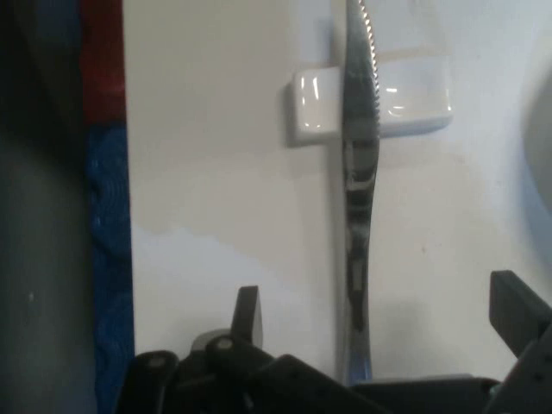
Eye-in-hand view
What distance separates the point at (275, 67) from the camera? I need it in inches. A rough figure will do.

From the viewpoint of this photo, the point at (275, 67) is 10 inches away.

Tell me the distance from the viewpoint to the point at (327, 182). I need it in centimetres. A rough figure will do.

Relative to the camera, the point at (327, 182) sits at a depth of 26 centimetres.

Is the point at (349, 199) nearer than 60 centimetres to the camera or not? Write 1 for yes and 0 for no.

1

